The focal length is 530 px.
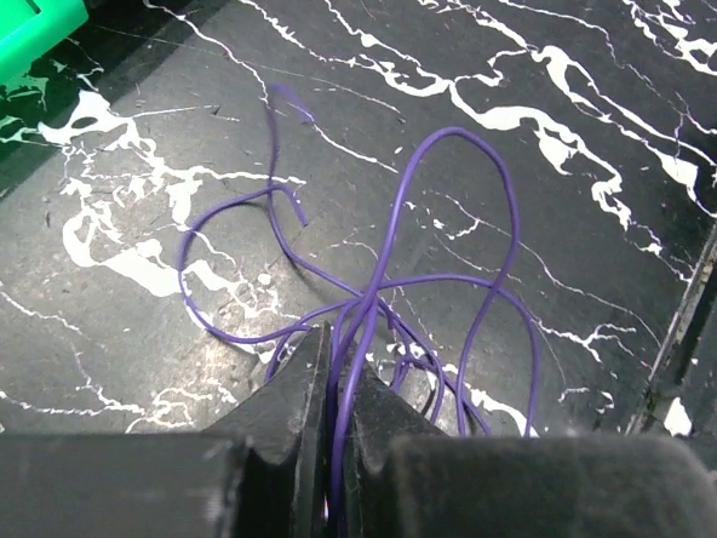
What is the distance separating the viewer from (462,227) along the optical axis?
21.6 cm

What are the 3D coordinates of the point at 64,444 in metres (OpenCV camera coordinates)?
(-0.019, 0.011, 0.033)

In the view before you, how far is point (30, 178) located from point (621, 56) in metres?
0.27

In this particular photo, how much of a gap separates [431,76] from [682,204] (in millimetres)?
127

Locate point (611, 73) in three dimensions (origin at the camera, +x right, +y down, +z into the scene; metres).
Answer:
(0.123, -0.095, 0.260)

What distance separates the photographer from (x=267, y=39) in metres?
0.23

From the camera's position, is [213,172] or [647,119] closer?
[213,172]

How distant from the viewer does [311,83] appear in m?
0.23

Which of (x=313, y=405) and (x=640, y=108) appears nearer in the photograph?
(x=313, y=405)

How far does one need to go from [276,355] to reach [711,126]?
0.24 metres

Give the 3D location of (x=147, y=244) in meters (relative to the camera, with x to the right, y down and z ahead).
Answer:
(-0.078, -0.009, 0.190)

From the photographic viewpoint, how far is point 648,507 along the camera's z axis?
0.03 meters

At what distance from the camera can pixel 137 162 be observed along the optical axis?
0.20 meters

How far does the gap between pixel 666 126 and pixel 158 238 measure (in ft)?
0.78

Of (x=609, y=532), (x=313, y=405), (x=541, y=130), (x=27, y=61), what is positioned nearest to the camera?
(x=609, y=532)

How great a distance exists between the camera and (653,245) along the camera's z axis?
230 mm

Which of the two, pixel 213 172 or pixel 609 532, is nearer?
pixel 609 532

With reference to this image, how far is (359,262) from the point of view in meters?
0.20

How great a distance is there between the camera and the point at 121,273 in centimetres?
18.4

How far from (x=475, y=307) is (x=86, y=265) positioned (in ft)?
0.47

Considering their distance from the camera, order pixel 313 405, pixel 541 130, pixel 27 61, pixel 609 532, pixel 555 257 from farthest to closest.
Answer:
pixel 541 130
pixel 555 257
pixel 27 61
pixel 313 405
pixel 609 532

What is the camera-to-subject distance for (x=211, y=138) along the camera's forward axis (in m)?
0.21

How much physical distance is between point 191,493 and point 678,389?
8.95 inches
